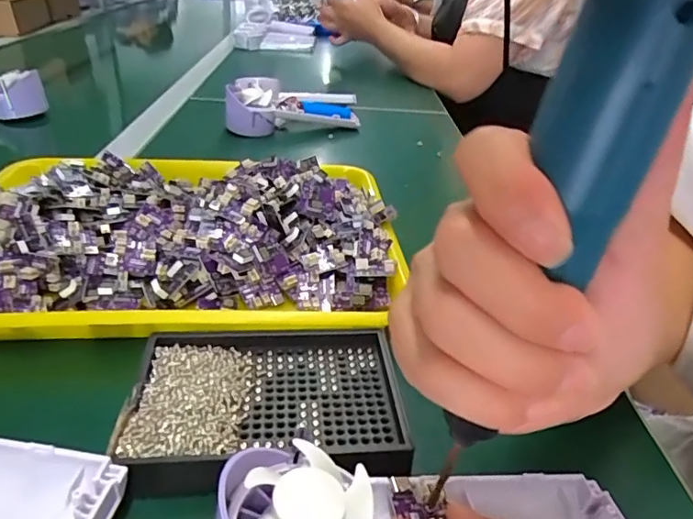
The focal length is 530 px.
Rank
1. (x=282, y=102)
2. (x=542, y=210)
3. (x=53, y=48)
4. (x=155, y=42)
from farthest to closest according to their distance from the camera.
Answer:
(x=155, y=42), (x=53, y=48), (x=282, y=102), (x=542, y=210)

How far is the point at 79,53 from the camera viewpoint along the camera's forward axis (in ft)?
4.827

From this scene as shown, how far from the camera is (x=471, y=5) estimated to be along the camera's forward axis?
35.01 inches

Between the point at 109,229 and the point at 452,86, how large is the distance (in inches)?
27.88

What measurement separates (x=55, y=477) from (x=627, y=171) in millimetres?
247

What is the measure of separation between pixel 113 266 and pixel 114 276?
10 mm

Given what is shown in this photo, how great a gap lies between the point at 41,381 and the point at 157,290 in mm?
83

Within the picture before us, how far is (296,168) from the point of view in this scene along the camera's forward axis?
19.16 inches

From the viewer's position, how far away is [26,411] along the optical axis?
304mm

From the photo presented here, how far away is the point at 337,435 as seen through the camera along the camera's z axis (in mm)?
263

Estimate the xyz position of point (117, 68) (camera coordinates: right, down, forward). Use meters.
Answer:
(-0.798, -0.666, 1.817)

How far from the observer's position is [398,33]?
96.6cm

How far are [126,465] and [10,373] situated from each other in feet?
0.434

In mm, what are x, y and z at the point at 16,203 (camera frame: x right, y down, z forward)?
(-226, -39, 359)

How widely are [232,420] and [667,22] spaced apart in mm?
237

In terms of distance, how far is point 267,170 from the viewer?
47.2 cm

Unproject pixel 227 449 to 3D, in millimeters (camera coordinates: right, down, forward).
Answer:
(-57, 90, 250)

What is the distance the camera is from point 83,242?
1.166ft

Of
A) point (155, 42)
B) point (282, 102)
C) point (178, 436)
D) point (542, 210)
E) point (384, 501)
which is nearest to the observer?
point (542, 210)

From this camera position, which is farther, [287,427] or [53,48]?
[53,48]

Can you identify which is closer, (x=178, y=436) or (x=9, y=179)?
(x=178, y=436)

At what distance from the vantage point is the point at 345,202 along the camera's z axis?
426 millimetres
